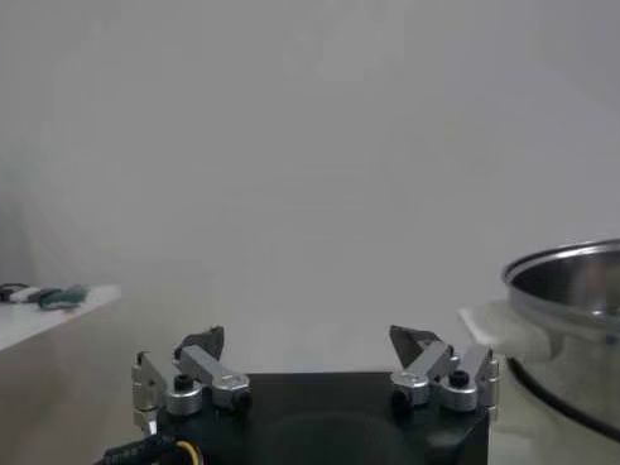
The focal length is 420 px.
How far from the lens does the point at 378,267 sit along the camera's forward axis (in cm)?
68.9

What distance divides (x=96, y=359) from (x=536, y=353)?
0.745m

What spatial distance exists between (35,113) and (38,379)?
51.0cm

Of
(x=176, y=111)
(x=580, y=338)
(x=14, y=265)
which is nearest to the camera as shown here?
(x=580, y=338)

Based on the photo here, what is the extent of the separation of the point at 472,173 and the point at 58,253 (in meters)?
0.739

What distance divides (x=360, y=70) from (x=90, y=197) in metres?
0.520

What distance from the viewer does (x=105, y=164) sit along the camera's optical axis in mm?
724

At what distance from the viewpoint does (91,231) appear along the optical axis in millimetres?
738

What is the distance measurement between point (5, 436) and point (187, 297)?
1.640 feet

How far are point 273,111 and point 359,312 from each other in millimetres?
361

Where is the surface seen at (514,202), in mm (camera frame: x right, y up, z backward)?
(312, 45, -657)

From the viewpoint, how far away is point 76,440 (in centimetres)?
77.6

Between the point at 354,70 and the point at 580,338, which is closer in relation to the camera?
the point at 580,338

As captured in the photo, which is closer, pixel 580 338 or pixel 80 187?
pixel 580 338

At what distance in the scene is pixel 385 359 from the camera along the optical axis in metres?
0.703

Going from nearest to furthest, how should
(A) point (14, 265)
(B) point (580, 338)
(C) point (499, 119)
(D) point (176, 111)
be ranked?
(B) point (580, 338), (C) point (499, 119), (D) point (176, 111), (A) point (14, 265)

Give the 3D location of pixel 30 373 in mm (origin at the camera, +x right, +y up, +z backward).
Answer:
(-549, -277, -774)

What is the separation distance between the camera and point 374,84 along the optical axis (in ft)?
2.178

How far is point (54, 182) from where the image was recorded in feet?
2.420

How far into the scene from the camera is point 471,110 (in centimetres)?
65.2

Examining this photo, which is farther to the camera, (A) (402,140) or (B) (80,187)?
(B) (80,187)

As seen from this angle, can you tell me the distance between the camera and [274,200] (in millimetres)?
697

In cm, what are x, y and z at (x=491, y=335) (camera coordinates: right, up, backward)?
(13.3, -7.5, -31.2)
